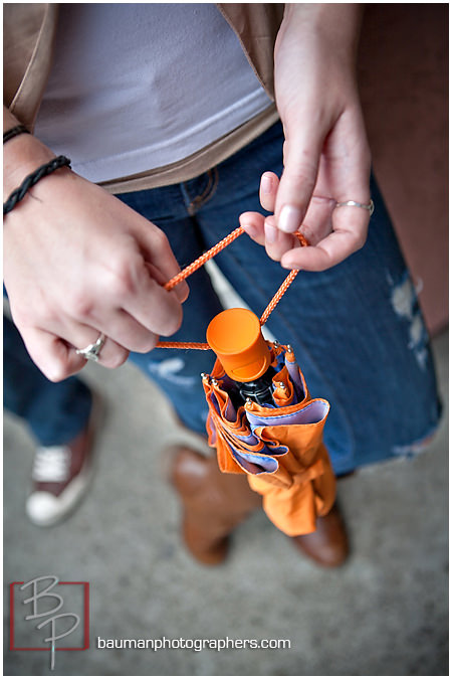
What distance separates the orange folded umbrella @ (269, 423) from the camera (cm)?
54.1 cm
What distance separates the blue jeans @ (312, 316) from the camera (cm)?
74.4 cm
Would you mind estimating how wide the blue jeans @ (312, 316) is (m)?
0.415 m
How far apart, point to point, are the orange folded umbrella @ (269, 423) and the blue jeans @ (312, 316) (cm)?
23.2 cm
